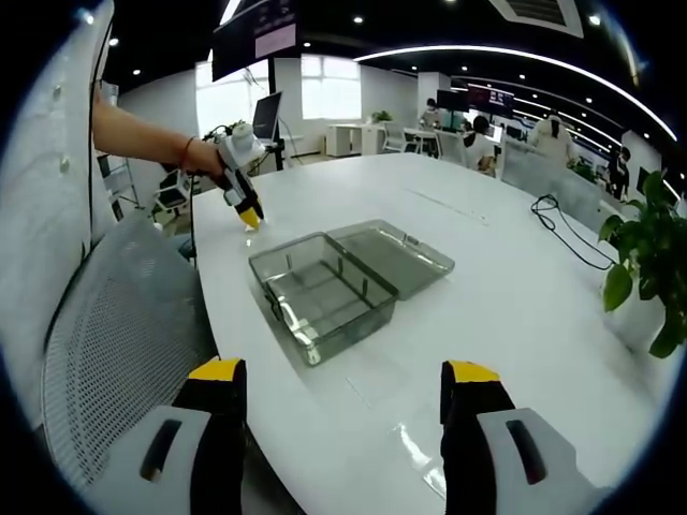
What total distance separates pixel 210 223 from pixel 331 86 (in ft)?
17.58

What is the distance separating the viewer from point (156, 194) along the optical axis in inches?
61.69

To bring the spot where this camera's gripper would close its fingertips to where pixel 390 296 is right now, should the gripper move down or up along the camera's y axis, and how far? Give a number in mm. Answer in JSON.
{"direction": "up", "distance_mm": 25}

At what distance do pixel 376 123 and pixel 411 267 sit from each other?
4453 millimetres

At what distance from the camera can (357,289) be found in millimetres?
287

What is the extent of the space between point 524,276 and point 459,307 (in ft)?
0.56

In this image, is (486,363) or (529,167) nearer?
(486,363)

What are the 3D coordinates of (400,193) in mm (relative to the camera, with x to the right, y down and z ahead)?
(154, -188, 590)

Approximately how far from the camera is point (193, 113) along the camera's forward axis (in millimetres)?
2986

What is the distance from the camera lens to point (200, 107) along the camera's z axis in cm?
300.4

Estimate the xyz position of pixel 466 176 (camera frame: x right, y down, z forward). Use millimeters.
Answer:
(519, -366, 819)

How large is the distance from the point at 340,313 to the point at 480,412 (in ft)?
0.64

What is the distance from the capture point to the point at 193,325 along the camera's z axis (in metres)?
0.24

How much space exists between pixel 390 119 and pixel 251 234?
435.9 centimetres

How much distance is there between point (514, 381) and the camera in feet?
0.55

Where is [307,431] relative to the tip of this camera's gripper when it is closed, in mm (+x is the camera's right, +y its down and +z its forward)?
(-35, 82, 26)

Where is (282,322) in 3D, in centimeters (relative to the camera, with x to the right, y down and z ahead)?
(-6.4, 6.2, 22.2)

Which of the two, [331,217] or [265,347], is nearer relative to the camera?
[265,347]

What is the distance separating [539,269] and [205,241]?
668mm

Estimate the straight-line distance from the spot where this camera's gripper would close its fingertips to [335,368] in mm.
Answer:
90

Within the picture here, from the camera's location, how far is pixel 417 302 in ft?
0.90

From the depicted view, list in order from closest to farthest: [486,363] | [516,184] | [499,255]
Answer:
[486,363], [499,255], [516,184]

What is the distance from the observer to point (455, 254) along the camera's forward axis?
357 mm

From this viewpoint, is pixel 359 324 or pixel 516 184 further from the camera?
pixel 516 184

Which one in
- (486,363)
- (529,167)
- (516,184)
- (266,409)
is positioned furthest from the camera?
(516,184)

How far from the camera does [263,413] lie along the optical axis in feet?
0.53

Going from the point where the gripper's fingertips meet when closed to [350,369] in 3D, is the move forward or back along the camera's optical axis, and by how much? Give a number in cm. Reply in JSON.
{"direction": "forward", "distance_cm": 7.8}
